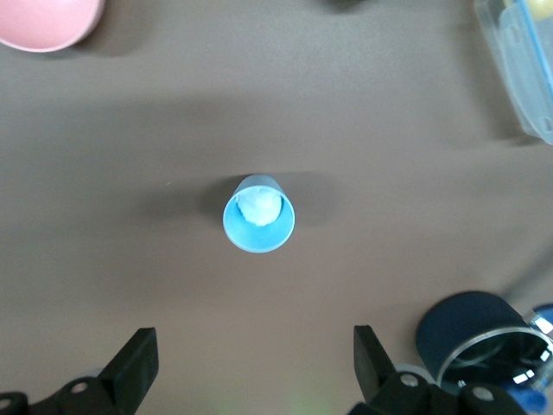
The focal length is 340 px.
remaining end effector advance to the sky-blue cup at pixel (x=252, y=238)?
22.9 cm
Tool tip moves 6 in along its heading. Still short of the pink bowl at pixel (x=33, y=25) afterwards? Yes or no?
yes
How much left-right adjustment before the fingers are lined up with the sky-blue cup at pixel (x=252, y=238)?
1.7 cm to the left
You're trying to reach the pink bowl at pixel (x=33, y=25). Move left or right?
left
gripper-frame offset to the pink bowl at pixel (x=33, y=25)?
23.7 cm to the left, 22.5 cm up and 20.4 cm forward
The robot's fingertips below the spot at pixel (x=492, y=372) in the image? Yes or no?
no
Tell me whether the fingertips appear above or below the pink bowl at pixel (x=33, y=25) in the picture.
below
